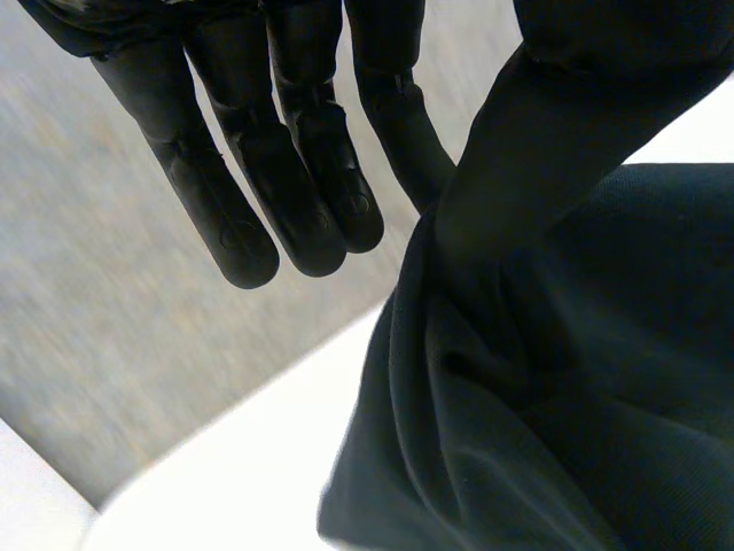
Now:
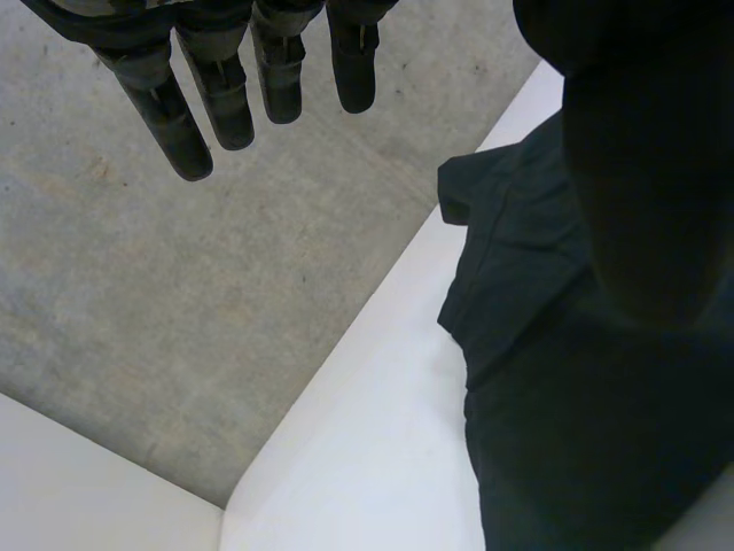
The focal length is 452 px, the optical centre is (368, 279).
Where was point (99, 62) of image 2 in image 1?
hidden
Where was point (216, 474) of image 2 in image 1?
[104, 470]
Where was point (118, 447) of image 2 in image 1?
[8, 413]
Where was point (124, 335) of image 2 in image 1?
[62, 302]
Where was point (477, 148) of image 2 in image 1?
hidden
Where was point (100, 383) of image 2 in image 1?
[16, 342]
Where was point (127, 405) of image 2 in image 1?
[37, 373]
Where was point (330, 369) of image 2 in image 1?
[261, 403]
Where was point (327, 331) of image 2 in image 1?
[269, 363]
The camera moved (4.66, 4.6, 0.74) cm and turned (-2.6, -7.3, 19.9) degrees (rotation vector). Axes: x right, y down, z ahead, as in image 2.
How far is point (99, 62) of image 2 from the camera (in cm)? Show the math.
Match in image 1: hidden, so can't triangulate
Estimated depth ≈ 58.2 cm
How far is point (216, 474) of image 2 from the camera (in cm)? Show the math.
Match in image 1: (104, 470)
Lens distortion: small
Without the rotation = (104, 470) rotated by (2.6, 7.3, -19.9) degrees = (249, 500)
Parallax in x = 249 − 216 = 33 px
Pixels from centre = 249 − 368 = -119 px
Depth = (focal length × move right − pixels from centre × move ahead) / parallax = (452 × 4.66 − (-119) × 0.74) / 33 = (2106.32 − (-88.06)) / 33 = 2194.38 / 33 = 66.5 cm
